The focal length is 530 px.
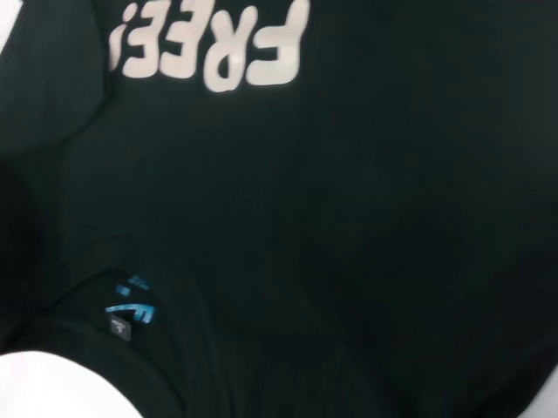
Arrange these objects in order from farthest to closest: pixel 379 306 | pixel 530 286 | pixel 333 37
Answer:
pixel 333 37 → pixel 379 306 → pixel 530 286

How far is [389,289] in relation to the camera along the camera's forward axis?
22.9cm

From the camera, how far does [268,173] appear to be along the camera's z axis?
0.910 feet

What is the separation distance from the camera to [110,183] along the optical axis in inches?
14.03

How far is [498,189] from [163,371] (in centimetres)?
20.2

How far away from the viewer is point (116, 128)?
0.363 meters

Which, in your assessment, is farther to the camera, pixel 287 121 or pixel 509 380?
pixel 287 121

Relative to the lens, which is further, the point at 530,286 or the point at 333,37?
the point at 333,37

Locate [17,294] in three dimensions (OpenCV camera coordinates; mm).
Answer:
(-192, 61, 383)

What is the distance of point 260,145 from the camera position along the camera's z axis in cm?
28.4

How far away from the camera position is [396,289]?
0.745 feet

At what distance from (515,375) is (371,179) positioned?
0.098m

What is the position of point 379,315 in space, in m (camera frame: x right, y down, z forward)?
(0.041, 0.046, 0.230)

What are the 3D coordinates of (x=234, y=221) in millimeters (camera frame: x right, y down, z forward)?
(-27, 6, 286)

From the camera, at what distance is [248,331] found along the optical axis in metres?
0.269

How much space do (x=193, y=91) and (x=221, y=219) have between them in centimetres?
8.6

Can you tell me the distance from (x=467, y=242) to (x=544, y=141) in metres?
0.047

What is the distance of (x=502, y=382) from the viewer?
0.199 metres

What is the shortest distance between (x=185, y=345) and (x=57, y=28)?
0.937ft

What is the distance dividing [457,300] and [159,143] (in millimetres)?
208

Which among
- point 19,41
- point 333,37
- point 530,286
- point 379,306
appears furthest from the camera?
point 19,41

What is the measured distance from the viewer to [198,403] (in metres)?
0.279

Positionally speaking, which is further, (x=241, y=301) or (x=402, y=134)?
(x=241, y=301)
